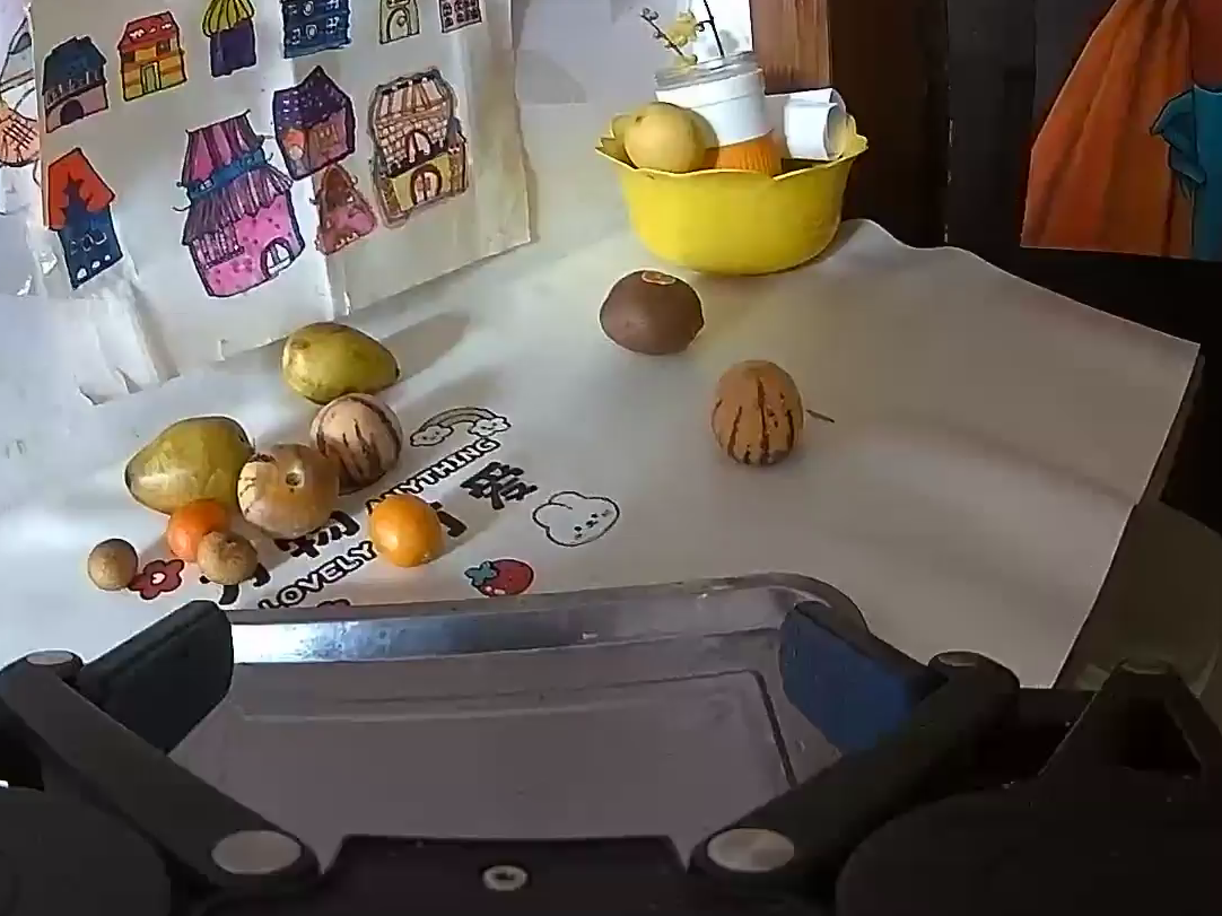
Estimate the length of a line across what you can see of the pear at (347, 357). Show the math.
Physical size ≈ 6.7 cm
Endpoints: (282, 373), (385, 348)
Apparent size = √((385 - 282)² + (373 - 348)²) = 106 px
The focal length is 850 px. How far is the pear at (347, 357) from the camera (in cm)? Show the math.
Depth = focal length × physical size / apparent size = 850 × 6.7 / 106 = 53.7 cm
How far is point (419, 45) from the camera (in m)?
0.55
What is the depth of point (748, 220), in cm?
57.2
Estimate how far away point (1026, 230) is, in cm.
81.2
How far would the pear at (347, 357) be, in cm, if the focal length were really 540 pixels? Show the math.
Depth = focal length × physical size / apparent size = 540 × 6.7 / 106 = 34.1 cm
